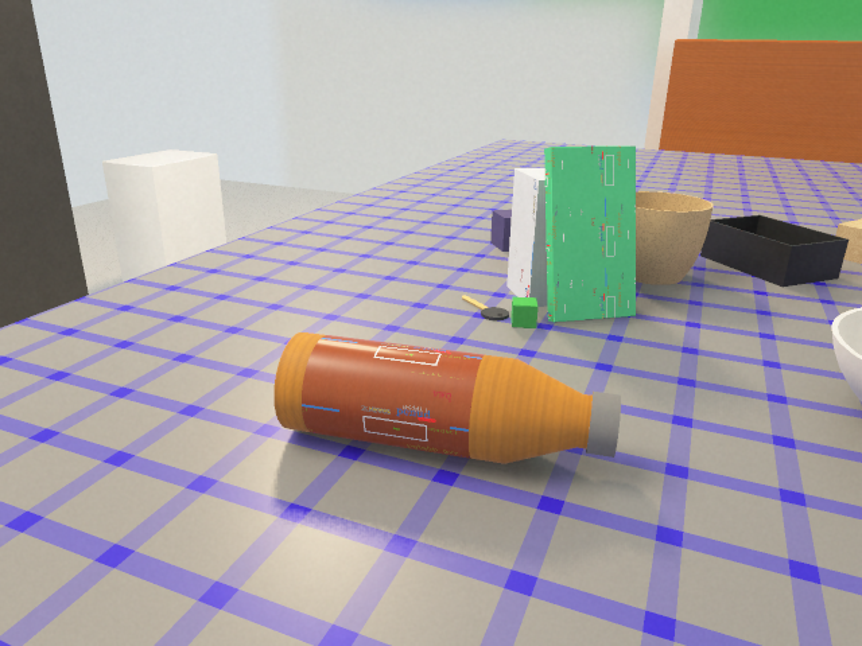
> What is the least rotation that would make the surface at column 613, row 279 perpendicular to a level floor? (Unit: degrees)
16
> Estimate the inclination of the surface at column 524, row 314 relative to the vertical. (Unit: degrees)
0
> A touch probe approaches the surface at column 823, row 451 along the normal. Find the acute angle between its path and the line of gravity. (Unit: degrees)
0
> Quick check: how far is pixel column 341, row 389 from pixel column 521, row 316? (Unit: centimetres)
21
